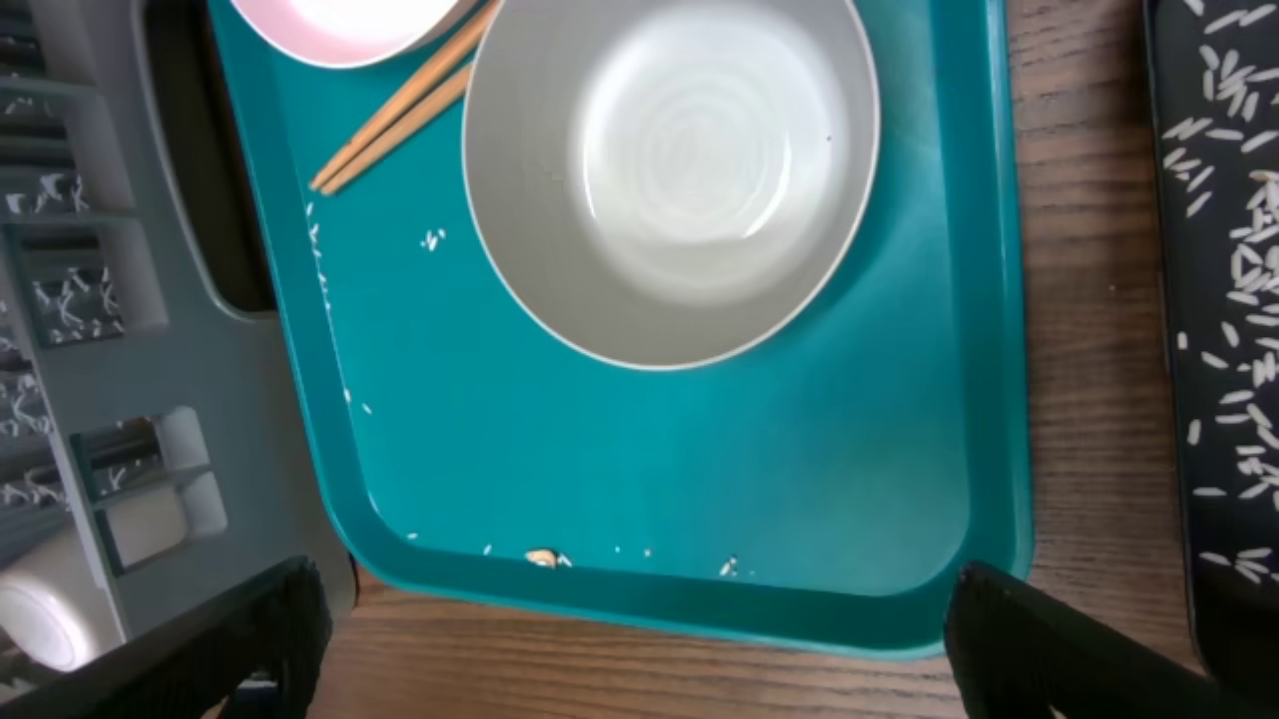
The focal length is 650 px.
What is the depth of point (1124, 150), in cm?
16.6
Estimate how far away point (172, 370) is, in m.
0.285
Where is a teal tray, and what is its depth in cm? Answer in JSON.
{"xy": [820, 458], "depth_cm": 21.5}
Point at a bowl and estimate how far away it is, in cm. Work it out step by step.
Location: (672, 120)
Endpoints: (466, 184), (870, 184)
Apparent size = 870 - 466 = 404 px
True size: about 12.4 cm
Distance = focal length * true size / apparent size = 650 * 12.4 / 404 = 20.0 cm
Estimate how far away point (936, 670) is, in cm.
21.4
